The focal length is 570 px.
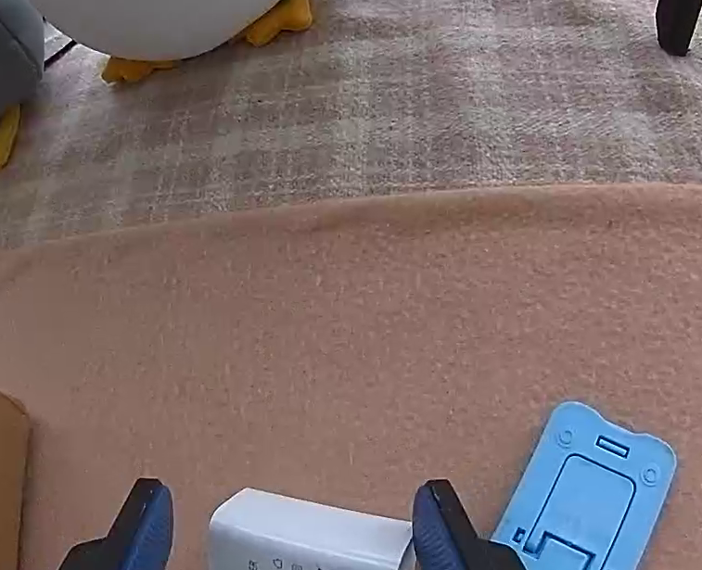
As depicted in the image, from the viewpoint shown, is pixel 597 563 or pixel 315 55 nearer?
pixel 597 563

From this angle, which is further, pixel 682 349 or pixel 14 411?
pixel 14 411

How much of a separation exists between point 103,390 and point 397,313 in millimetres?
106

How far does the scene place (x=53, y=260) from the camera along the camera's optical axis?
21.5 cm

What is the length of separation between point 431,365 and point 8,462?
0.14 metres

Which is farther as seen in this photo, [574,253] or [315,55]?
[315,55]

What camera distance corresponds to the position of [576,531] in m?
0.12

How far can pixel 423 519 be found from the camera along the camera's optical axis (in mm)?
106

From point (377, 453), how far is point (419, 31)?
0.15 metres

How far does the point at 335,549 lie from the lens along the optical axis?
0.11m

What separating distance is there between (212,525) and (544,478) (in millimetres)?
79

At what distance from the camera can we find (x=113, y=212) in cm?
21.2

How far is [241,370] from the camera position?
0.548 ft

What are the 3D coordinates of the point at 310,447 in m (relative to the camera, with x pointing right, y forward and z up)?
(-0.011, 0.151, -0.044)

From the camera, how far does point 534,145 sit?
165 mm

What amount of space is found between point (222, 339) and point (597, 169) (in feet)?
0.41

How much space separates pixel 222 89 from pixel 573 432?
0.583 ft

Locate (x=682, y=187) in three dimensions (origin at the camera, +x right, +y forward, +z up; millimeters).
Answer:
(94, 142, 29)

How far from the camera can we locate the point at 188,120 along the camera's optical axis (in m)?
0.21

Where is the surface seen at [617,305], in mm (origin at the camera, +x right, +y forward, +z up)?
(70, 138, -4)

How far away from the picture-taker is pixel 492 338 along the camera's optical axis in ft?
0.48
